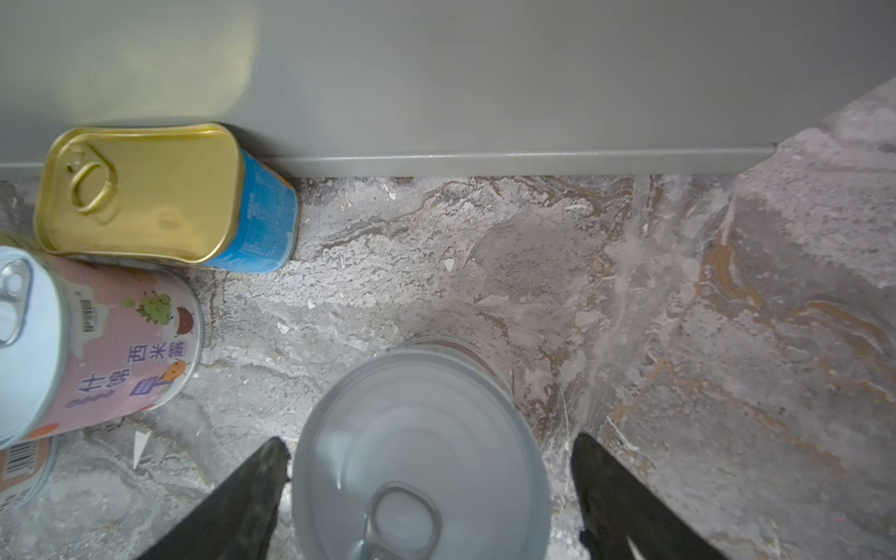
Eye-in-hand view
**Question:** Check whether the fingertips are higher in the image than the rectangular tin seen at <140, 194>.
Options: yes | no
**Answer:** no

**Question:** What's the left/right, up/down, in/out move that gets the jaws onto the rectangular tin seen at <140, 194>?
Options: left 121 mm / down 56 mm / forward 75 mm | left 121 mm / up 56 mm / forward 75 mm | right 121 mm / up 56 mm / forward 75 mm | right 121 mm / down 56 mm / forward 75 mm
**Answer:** left 121 mm / up 56 mm / forward 75 mm

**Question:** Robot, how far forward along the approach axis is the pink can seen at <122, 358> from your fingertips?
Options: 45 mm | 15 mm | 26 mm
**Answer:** 45 mm

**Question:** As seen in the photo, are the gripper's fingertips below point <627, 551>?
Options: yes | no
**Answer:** no

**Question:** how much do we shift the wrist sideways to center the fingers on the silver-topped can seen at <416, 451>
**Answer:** left 2 mm

